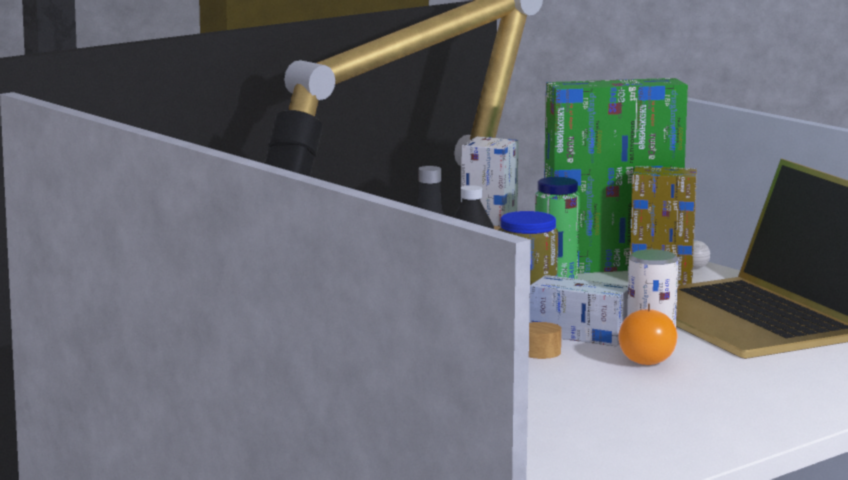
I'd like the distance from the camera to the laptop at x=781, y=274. 3.01 m from the camera.
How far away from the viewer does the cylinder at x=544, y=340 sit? I'd estimate 2.74 m.
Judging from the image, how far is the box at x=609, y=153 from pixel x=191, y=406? Around 0.86 m.
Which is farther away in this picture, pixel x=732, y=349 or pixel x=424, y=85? Pixel x=424, y=85, I'd say.
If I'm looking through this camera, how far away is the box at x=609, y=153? Depth: 3.11 m.
